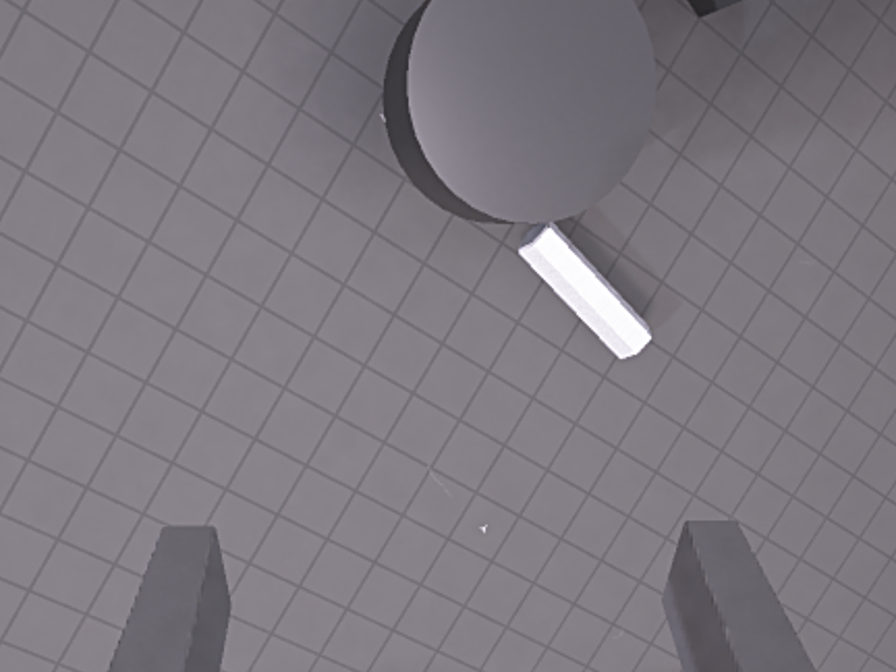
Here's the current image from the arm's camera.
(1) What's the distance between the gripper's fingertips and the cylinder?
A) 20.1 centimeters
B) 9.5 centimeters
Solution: B
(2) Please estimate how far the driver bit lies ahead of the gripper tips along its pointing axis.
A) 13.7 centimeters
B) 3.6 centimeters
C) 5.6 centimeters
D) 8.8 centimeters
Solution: D
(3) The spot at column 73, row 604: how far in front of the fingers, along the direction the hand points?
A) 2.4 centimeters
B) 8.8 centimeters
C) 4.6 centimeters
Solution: C
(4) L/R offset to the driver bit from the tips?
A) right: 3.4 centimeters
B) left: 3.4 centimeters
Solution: A
